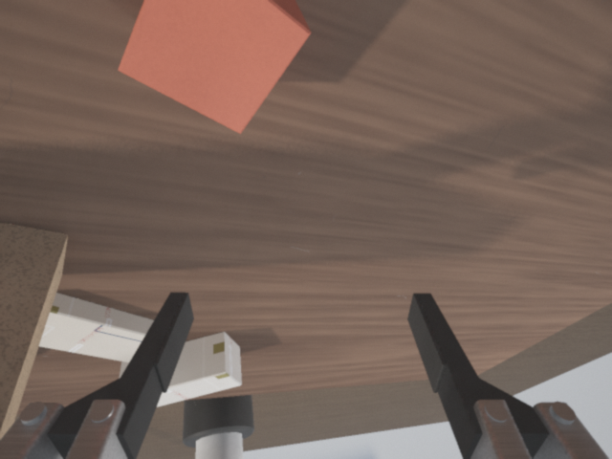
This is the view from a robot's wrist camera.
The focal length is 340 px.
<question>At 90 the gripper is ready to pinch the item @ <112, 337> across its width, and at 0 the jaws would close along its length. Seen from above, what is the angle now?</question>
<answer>52°.</answer>
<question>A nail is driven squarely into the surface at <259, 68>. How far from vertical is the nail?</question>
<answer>0°.</answer>
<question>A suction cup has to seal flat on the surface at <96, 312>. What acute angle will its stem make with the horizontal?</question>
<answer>0°.</answer>
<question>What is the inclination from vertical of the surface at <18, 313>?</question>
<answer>0°.</answer>
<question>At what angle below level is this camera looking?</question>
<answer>40°.</answer>
